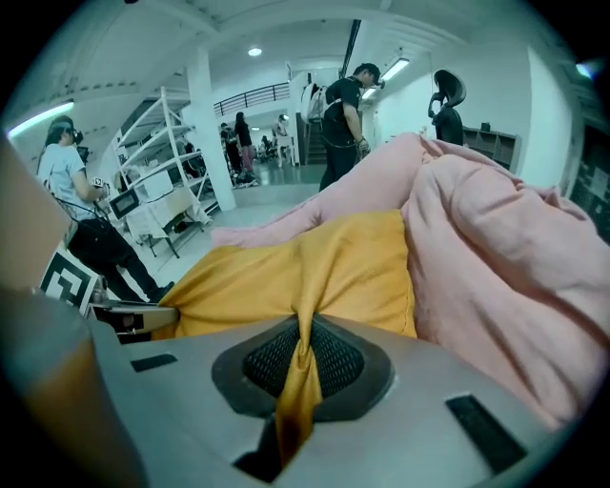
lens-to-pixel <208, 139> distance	5.1 feet
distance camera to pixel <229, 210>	7.2 feet
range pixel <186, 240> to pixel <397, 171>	7.3 feet
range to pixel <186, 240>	5.2 feet
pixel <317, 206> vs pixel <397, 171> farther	pixel <317, 206>
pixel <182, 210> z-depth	4.3 feet
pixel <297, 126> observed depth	9.2 feet
